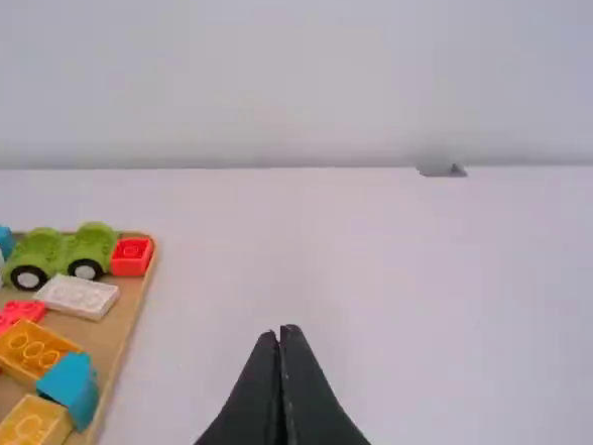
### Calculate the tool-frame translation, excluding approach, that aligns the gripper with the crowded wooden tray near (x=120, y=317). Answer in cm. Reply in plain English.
The sideways and vertical offset from the gripper's axis to the crowded wooden tray near (x=120, y=317) is 13.4 centimeters left and 15.7 centimeters down.

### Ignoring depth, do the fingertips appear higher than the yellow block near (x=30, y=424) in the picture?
Yes.

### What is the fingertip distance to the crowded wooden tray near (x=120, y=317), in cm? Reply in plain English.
The gap between the jaw tips and the crowded wooden tray near (x=120, y=317) is about 27.8 centimeters.

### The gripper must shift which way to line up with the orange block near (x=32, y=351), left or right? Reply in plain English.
The orange block near (x=32, y=351) lies to the gripper's left.

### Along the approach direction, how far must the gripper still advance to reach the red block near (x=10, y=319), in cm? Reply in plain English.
The approach depth from the fingertips to the red block near (x=10, y=319) is about 17.3 centimeters.

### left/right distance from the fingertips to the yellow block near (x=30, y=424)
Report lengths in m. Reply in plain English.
Compared with the fingertips, the yellow block near (x=30, y=424) sits off to the side by 0.150 meters left.

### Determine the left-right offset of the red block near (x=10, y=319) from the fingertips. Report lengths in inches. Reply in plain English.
The horizontal offset in the image from the tool tip to the red block near (x=10, y=319) is 8.6 inches left.

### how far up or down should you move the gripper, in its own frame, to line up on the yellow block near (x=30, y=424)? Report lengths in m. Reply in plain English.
The TCP, moving up or down in the gripper's own frame to center on the yellow block near (x=30, y=424), needs to go 0.148 meters down.

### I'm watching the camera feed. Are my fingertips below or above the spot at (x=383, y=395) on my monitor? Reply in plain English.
In the camera image, the fingertips are above the spot at (x=383, y=395).

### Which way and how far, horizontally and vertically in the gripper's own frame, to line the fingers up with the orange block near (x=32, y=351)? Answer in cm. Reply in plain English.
To line the gripper up with the orange block near (x=32, y=351) in its own frame, it should move 17.8 centimeters left and 14.5 centimeters down.

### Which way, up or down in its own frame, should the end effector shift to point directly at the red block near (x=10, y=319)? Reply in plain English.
For pointing at the red block near (x=10, y=319), the required vertical shift in the gripper's frame is down.

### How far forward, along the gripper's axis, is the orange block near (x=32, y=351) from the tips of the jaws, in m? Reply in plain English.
Counting only the direction the gripper points, the orange block near (x=32, y=351) is ahead of the jaw tips by 0.136 meters.

